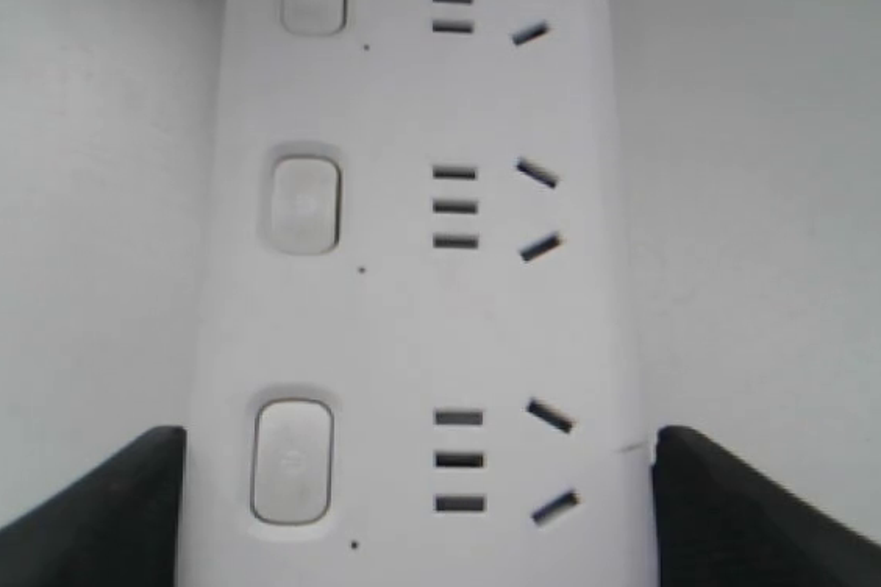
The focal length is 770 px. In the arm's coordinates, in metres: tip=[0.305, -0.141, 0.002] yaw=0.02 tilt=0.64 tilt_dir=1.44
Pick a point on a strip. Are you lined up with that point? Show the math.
Strip: pixel (420, 328)
Where the gripper would land if lowered straight down: (428, 513)
Offset right in the image ≈ -0.002 m
Offset up in the image ≈ 0.028 m
Image right, in the arm's axes = (cos(yaw), sin(yaw)) = (cos(0.02), sin(0.02)) = (1.000, 0.020)
Image up, in the arm's axes = (-sin(yaw), cos(yaw)) = (-0.020, 1.000)
Move = offset right * image right + offset up * image up = -0.002 * (1.000, 0.020) + 0.028 * (-0.020, 1.000) = (-0.003, 0.028) m
Goal = tip + move = (0.305, -0.141) + (-0.003, 0.028) = (0.302, -0.113) m
Distance to move = sqrt((-0.003)^2 + 0.028^2) = 0.028 m
Lined up (within 0.02 m)? 0.028 >= 0.02, so no
